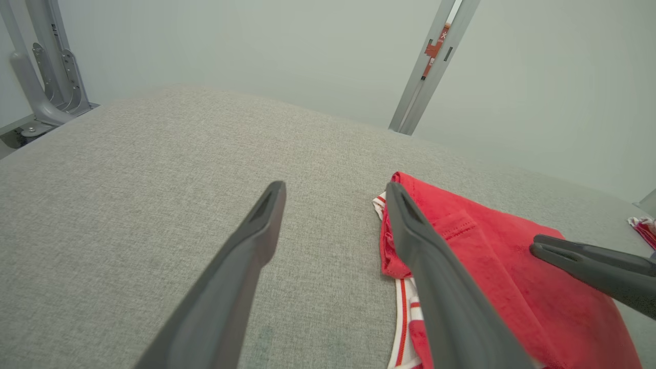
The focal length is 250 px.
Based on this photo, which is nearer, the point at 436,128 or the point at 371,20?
the point at 371,20

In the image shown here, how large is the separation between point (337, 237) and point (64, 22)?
97.1cm

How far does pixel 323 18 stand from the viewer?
2.001 ft

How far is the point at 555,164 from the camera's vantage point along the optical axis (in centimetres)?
78.2

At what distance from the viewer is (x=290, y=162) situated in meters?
0.290

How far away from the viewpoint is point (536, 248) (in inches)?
7.61

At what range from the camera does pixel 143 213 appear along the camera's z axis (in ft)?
0.661

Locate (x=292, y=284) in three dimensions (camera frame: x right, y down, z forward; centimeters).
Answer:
(-2.5, 8.1, 18.5)

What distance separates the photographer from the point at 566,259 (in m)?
0.172

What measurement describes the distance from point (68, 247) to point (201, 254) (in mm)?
92

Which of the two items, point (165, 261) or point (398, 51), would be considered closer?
point (165, 261)

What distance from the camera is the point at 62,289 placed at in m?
0.150

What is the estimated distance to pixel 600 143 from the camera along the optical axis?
72.7cm

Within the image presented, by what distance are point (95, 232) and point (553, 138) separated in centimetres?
103.0

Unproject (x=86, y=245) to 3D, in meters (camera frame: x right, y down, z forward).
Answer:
(-0.174, 0.051, 0.174)

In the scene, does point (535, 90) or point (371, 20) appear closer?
point (371, 20)

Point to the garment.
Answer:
[487, 256]

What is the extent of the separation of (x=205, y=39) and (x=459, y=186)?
0.706 meters
